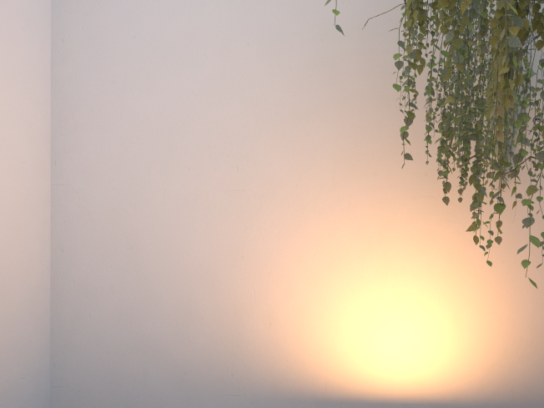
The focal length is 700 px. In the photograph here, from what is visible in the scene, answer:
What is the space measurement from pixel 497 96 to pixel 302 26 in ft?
5.48

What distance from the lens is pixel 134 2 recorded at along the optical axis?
3.17 meters

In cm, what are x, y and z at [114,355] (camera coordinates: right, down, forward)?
(-65, 66, 320)

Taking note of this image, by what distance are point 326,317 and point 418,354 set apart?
418mm

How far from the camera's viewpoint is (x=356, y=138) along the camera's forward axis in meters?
2.91

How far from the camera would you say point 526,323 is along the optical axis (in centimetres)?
271

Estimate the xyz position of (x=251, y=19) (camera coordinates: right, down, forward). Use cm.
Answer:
(-9, -75, 303)

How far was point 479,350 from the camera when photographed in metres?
2.76

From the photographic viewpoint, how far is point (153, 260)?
315 centimetres

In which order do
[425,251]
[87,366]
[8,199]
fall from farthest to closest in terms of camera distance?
[87,366] → [8,199] → [425,251]

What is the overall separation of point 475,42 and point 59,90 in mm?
1909

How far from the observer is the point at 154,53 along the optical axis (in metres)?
3.14

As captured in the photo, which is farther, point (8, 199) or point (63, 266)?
point (63, 266)

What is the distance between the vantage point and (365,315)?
2896mm

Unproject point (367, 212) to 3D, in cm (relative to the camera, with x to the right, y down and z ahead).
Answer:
(39, 3, 289)

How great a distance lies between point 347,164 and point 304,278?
0.51m

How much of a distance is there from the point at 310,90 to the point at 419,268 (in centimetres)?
86

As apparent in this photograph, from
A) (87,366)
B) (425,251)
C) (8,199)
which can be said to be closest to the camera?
(425,251)

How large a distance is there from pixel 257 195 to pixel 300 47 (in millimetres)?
631

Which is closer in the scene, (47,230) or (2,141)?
(2,141)

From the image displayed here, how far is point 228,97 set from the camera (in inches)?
120

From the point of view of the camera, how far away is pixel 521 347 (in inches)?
107
